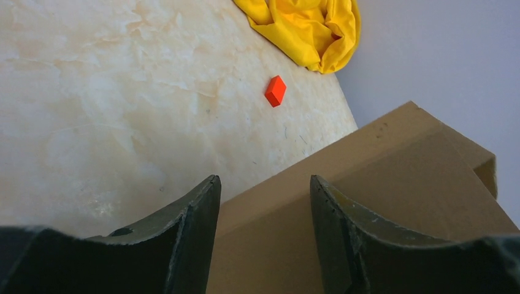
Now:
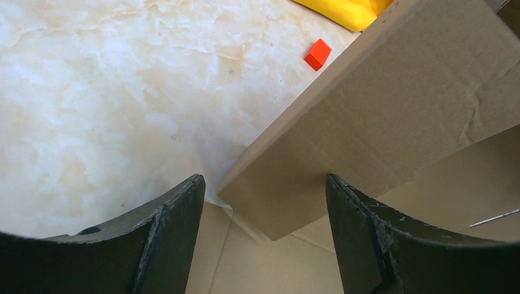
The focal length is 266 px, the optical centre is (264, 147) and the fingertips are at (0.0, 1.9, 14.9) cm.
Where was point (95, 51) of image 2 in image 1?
[78, 89]
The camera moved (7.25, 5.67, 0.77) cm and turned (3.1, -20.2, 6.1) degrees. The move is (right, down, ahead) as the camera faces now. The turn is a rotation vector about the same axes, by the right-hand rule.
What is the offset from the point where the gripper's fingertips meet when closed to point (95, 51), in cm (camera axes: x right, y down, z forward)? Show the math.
Match in image 1: (78, 89)
Lens distortion: small
Corrected for the turn = (78, 89) rotated by (-3.1, 20.2, -6.1) degrees = (191, 124)
Shift in x = 191 - 95 = 96 px
Pixels from centre = 191 - 264 = -73 px
Depth = (focal length * move right - pixels from centre * move ahead) / shift = (266 * 7.25 - (-73) * 0.77) / 96 = (1928.5 - (-56.21)) / 96 = 1984.71 / 96 = 20.7 cm
Right of the camera ~ -13.3 cm
Down from the camera ~ -7.6 cm
From the fingertips = (right, down, depth) - fingertips = (-13.3, -7.6, 20.7) - (0.0, 1.9, 14.9) = (-13.3, -9.5, 5.8) cm
Would closing now pinch that exact spot? no
